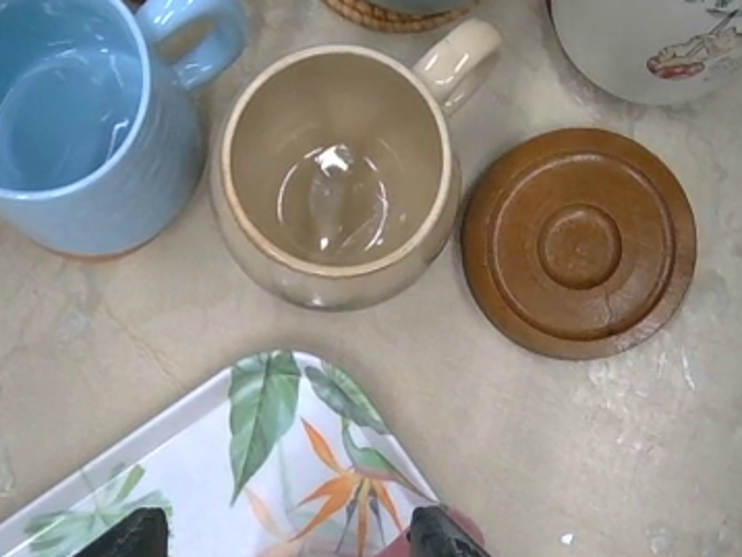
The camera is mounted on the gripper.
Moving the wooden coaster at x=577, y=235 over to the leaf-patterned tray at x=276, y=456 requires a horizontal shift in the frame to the left.
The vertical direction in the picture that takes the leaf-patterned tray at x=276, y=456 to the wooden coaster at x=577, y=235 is up.
